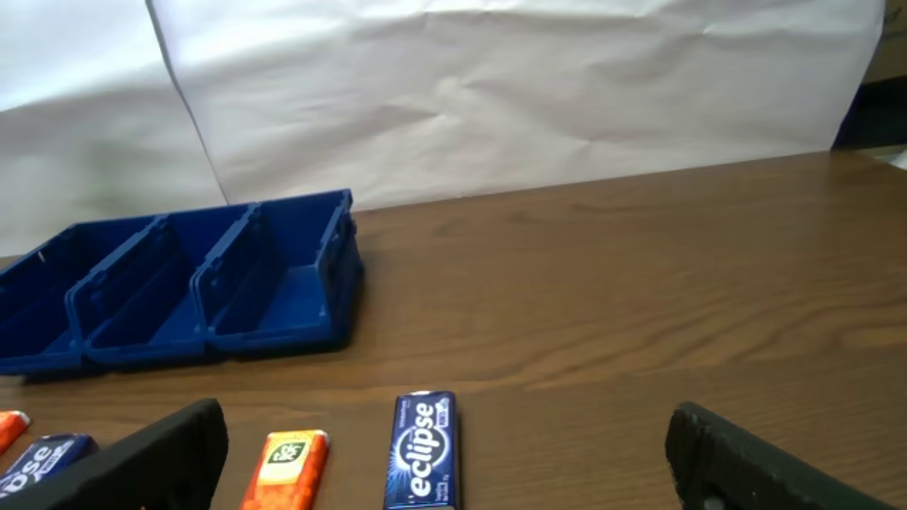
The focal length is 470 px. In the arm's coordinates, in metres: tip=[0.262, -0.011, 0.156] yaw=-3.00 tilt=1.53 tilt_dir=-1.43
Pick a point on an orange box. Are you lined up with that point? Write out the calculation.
Orange box: pixel (288, 468)
Going straight down, the gripper lands: below the image
Error right in the image ≈ -0.120 m
Error up in the image ≈ 0.101 m
Image right, in the arm's axes = (cos(yaw), sin(yaw)) = (cos(-3.00), sin(-3.00)) = (-0.990, -0.141)
Image up, in the arm's axes = (-sin(yaw), cos(yaw)) = (0.141, -0.990)
Move = error right × image right + error up × image up = -0.120 × (-0.990, -0.141) + 0.101 × (0.141, -0.990) = (0.133, -0.083) m
Goal = tip + move = (0.262, -0.011) + (0.133, -0.083) = (0.395, -0.094) m
Distance to move = √(0.133² + (-0.083)²) = 0.157 m
Lined up (within 0.02 m)? 0.157 ≥ 0.02, so no
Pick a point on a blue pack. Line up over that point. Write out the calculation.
Blue pack: pixel (423, 452)
Going straight down, the gripper lands: below the image
Error right in the image ≈ -0.038 m
Error up in the image ≈ 0.100 m
Image right, in the arm's axes = (cos(yaw), sin(yaw)) = (cos(-3.00), sin(-3.00)) = (-0.990, -0.141)
Image up, in the arm's axes = (-sin(yaw), cos(yaw)) = (0.141, -0.990)
Move = error right × image right + error up × image up = -0.038 × (-0.990, -0.141) + 0.100 × (0.141, -0.990) = (0.052, -0.094) m
Goal = tip + move = (0.262, -0.011) + (0.052, -0.094) = (0.314, -0.105) m
Distance to move = √(0.052² + (-0.094)²) = 0.107 m
Lined up already (within 0.02 m)? 0.107 ≥ 0.02, so no
